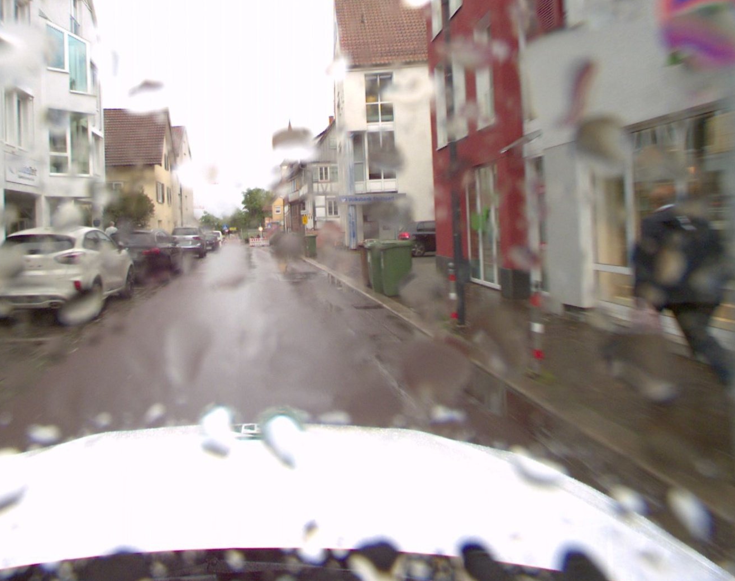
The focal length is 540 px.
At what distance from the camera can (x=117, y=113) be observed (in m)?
38.2

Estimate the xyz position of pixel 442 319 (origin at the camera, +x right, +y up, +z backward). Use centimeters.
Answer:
(97, -37, -833)

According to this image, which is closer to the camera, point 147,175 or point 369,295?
point 369,295

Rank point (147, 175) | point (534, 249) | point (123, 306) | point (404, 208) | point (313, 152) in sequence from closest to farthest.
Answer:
point (123, 306)
point (534, 249)
point (404, 208)
point (147, 175)
point (313, 152)

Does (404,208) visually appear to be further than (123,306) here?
Yes

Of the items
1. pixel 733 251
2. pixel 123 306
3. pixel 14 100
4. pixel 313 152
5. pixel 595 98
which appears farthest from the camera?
pixel 313 152

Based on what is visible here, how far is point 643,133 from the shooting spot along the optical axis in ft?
26.9

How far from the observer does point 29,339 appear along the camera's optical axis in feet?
24.4

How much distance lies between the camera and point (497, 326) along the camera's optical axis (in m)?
7.84

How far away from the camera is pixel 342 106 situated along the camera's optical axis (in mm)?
28589

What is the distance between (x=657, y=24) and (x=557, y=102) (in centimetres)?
486

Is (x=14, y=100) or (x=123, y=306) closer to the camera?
(x=123, y=306)

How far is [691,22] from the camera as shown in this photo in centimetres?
335

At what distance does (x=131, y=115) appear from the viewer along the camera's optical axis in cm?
3842

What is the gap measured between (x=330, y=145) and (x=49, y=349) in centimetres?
3633

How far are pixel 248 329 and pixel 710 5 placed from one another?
5.91 metres

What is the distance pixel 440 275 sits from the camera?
46.7 feet

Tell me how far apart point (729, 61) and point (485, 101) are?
606 cm

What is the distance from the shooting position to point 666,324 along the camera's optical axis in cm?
505

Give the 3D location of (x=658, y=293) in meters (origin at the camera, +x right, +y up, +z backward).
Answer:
(2.27, 0.02, -5.07)

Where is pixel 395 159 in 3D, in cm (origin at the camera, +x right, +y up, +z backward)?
(122, 654, -2775)

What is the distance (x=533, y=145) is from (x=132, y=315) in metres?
7.14

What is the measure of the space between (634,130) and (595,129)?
1.34 feet
